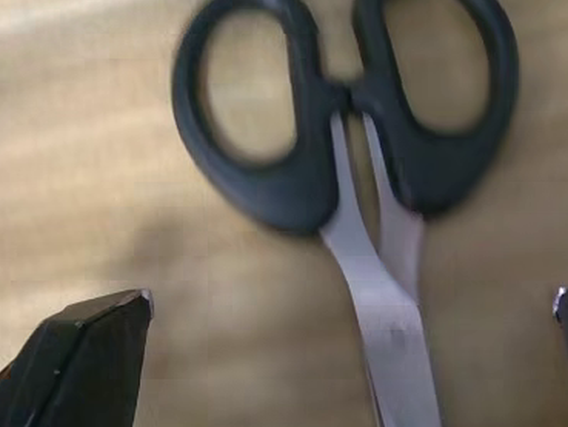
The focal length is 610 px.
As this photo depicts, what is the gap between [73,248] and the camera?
11.8 cm

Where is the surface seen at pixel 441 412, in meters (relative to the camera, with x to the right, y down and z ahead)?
(0.027, 0.034, 0.102)

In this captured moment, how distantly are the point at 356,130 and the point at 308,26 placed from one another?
0.071ft

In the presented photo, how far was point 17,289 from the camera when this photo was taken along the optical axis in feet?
0.386

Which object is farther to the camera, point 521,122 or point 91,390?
point 521,122

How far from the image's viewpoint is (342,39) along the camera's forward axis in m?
0.121

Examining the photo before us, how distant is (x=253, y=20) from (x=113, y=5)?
30mm

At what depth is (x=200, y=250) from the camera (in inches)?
4.55

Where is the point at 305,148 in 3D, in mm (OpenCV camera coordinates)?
(4, -11, 110)

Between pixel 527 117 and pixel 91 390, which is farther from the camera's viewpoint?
pixel 527 117

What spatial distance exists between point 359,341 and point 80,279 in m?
0.054

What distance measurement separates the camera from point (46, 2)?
131 millimetres

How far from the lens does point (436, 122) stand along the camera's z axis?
116 mm

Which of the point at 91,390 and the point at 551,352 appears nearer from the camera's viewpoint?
the point at 91,390

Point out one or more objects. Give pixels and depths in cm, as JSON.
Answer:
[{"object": "black scissors", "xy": [353, 148], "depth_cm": 11.4}]

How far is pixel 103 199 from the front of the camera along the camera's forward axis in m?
0.120

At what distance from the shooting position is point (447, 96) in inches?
4.63
